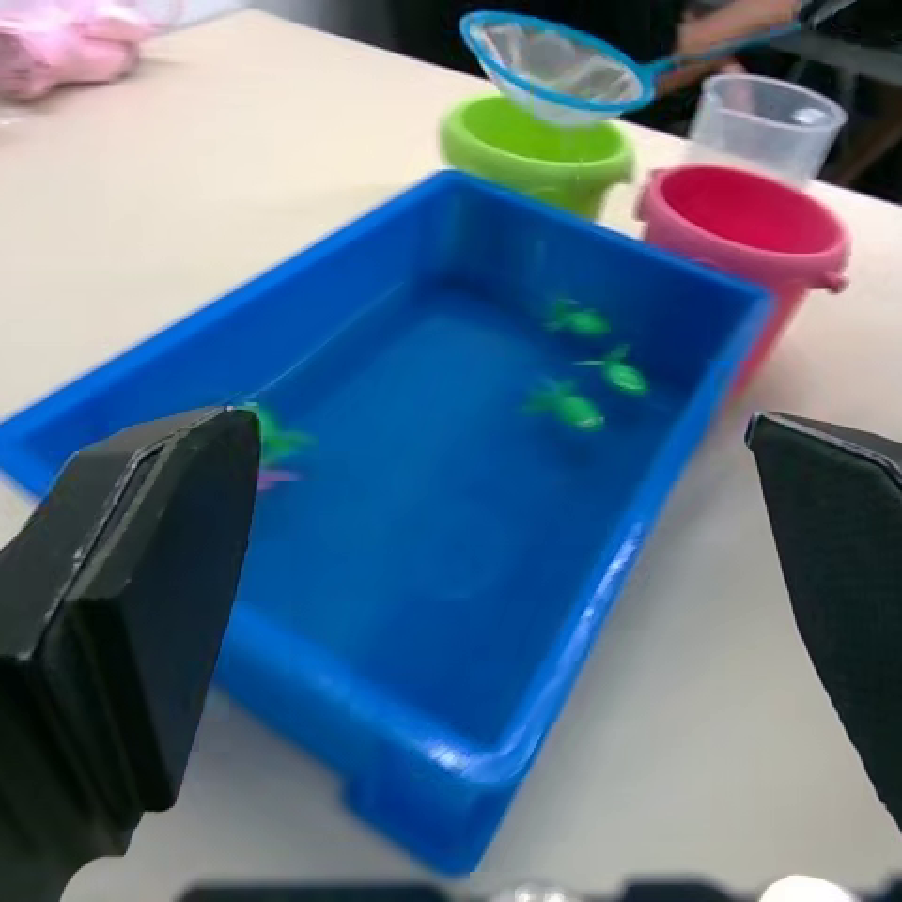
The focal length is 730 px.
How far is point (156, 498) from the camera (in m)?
0.066
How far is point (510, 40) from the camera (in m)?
0.374
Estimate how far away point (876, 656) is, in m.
0.072
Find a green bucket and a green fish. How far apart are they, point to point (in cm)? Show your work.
Green bucket: pixel (564, 168), depth: about 37.3 cm
Green fish: pixel (572, 408), depth: about 35.6 cm
Difference in the image plane: about 12.4 cm
Depth difference = 37.3 - 35.6 = 1.7 cm
Total distance = sqrt(difference in the image plane^2 + depth difference^2) = sqrt(12.4^2 + 1.7^2) = 12.5 cm
